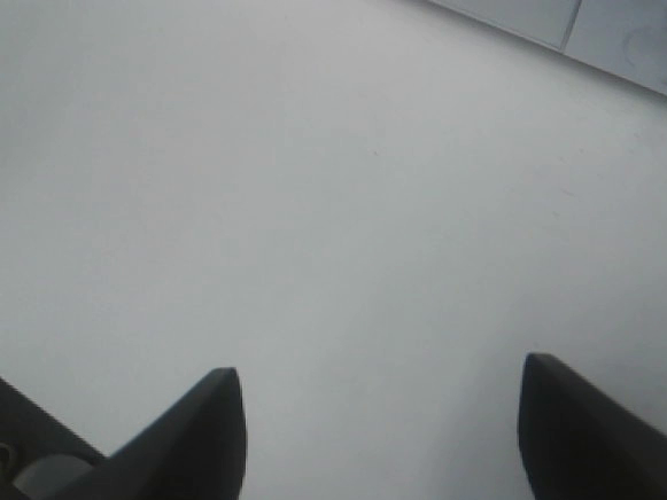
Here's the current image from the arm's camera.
<question>how far till the fingertips are even with the round button at (661,54)
I need it in cm. Digits only.</question>
<answer>17.9</answer>
<question>What direction, left or right, puts the gripper in line with the round button at (661,54)?</question>
<answer>right</answer>
<question>vertical distance from gripper axis to the round button at (661,54) (gripper frame) in cm? Digits only. Positive means down.</question>
<answer>-6.4</answer>
